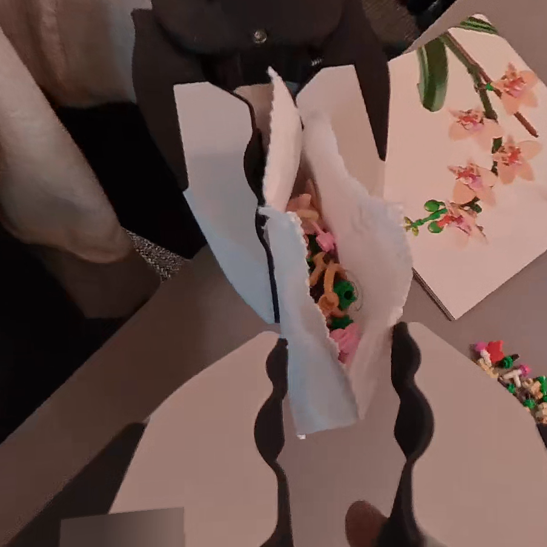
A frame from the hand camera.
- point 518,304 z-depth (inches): 11.8
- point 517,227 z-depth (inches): 12.9
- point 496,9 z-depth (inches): 16.7
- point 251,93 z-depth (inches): 8.8
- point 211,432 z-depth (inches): 3.5
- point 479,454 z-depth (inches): 3.0
